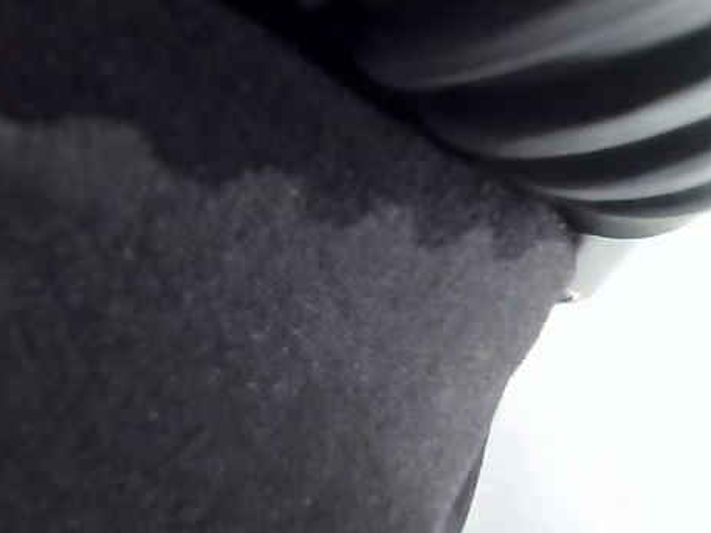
Could you estimate how far the dark cloth near [211, 431] is from the camera, in cm? Format: JSON
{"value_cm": 7.3}
Could you estimate how far the spot at pixel [324, 456] is from the camera, in cm? Format: JSON
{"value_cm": 8.7}
Could you estimate how far the spot at pixel [177, 313] is from the camera, in cm? Format: JSON
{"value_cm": 6.7}
Could you estimate how far the spot at pixel [192, 482] is from the camera, in cm? Format: JSON
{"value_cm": 7.2}
